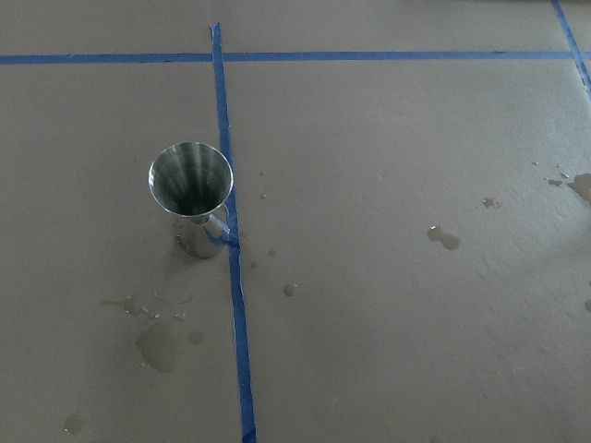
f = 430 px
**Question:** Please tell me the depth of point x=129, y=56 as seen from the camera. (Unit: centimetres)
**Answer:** Close to 40.2 cm.

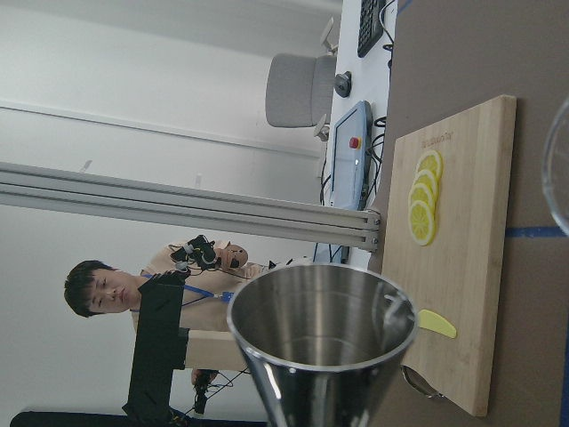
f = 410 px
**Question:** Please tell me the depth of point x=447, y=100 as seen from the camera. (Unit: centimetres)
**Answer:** Close to 55.3 cm.

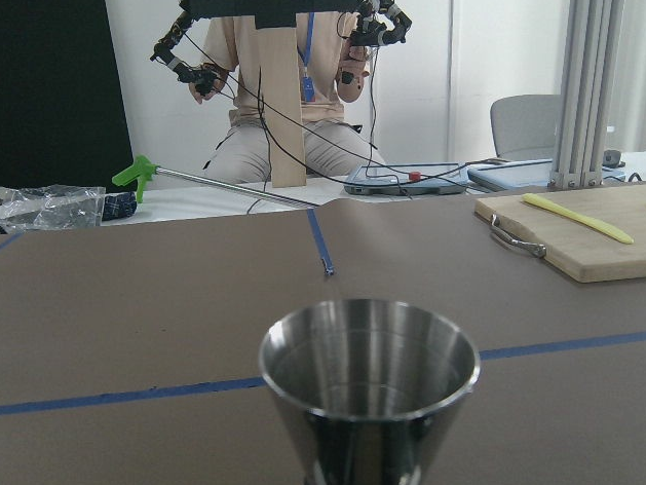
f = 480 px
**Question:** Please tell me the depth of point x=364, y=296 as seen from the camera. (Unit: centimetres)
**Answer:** Close to 41.9 cm.

